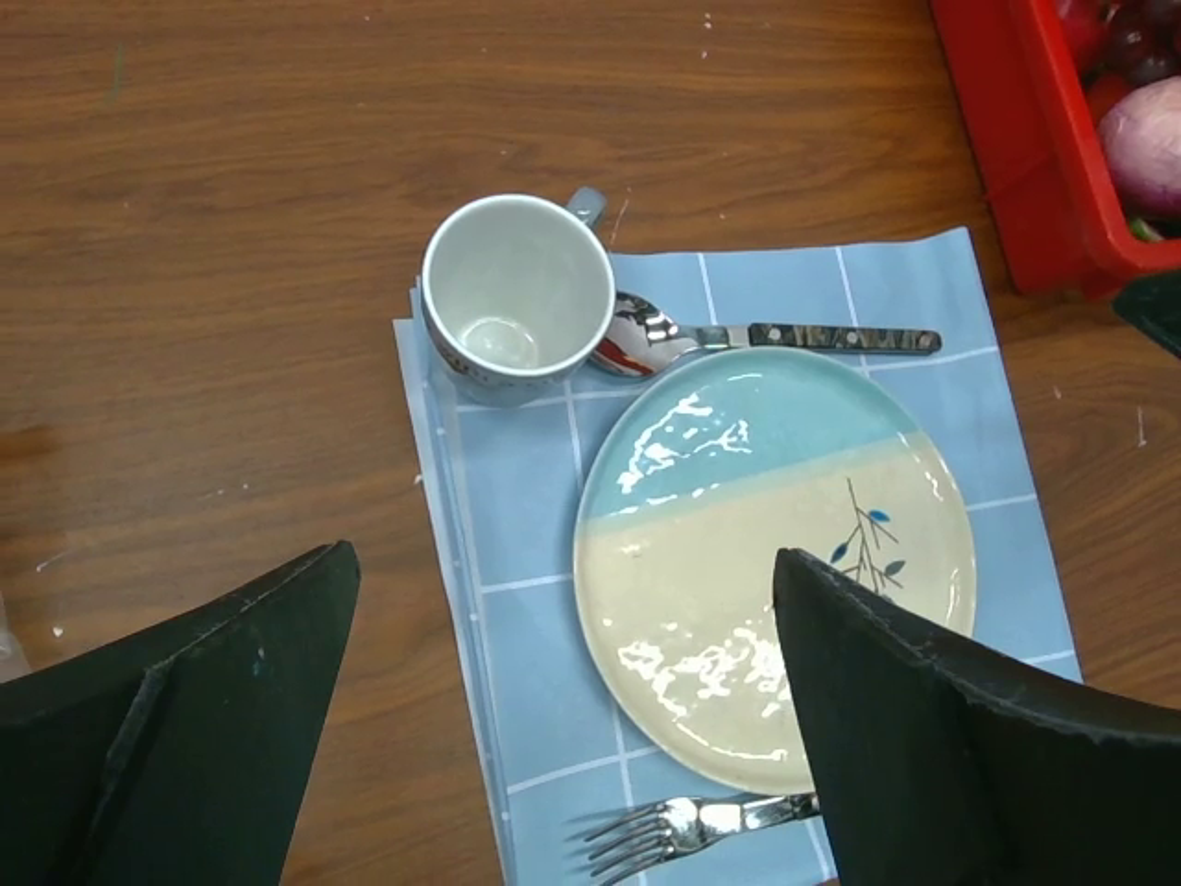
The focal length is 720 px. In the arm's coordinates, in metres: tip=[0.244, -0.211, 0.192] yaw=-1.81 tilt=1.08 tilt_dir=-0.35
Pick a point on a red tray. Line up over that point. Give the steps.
Red tray: at (1067, 239)
Where the gripper would land: (489, 593)
Error right in the picture: about 0.288 m
Error up in the picture: about 0.183 m
Picture right, in the arm's axes = (cos(yaw), sin(yaw)) = (cos(-1.81), sin(-1.81)) = (-0.237, -0.972)
Picture up, in the arm's axes = (-sin(yaw), cos(yaw)) = (0.972, -0.237)
Move = error right * picture right + error up * picture up = 0.288 * (-0.237, -0.972) + 0.183 * (0.972, -0.237) = (0.110, -0.323) m
Target = tip + move = (0.244, -0.211) + (0.110, -0.323) = (0.354, -0.534) m
Distance to move = sqrt(0.110^2 + (-0.323)^2) = 0.341 m
Lined up to begin with (within 0.02 m)? 0.341 >= 0.02, so no
